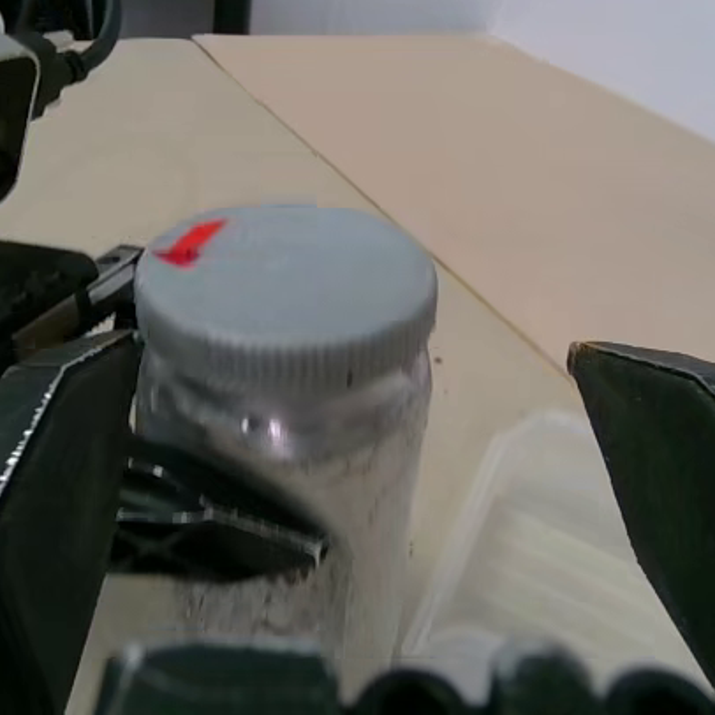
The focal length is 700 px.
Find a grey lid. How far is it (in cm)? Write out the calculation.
Position in the image: (300, 300)
Endpoints: (138, 300), (435, 300)
Size in the image = 435 − 138 = 297 px
Actual size ≈ 4.6 cm
Depth = focal length × actual size ÷ size in the image = 700 × 4.6 ÷ 297 = 10.8 cm
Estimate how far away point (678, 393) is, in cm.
7.6
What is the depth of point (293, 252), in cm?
11.6
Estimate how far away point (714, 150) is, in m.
0.631
